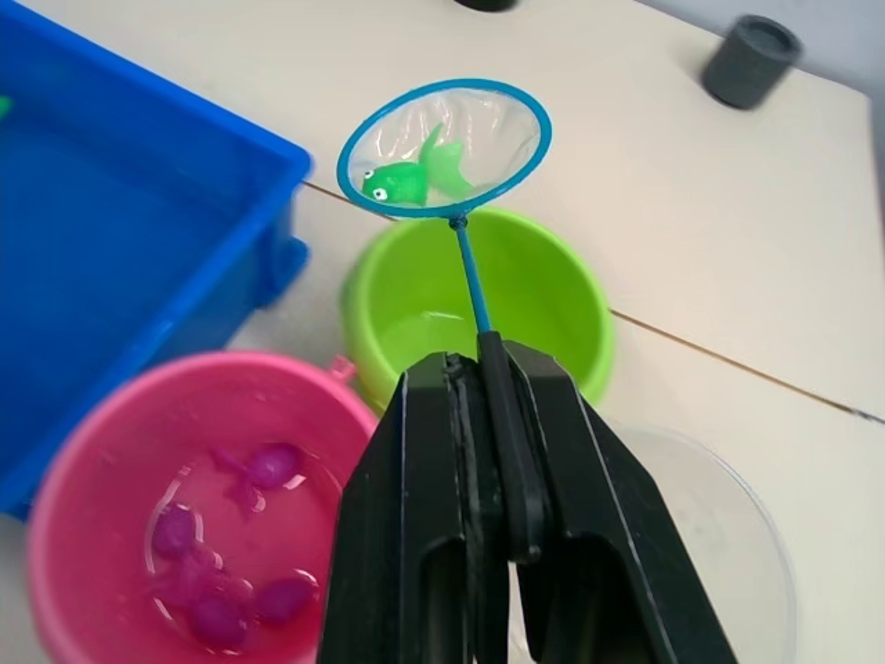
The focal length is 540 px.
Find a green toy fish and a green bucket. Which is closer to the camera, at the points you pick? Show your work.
Green toy fish: at (401, 183), depth ≈ 19.3 cm
Green bucket: at (520, 263), depth ≈ 27.4 cm
Depths: 19.3 < 27.4
Closer: green toy fish
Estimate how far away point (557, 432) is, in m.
0.065
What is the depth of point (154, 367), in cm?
20.4
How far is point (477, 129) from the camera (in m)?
0.194
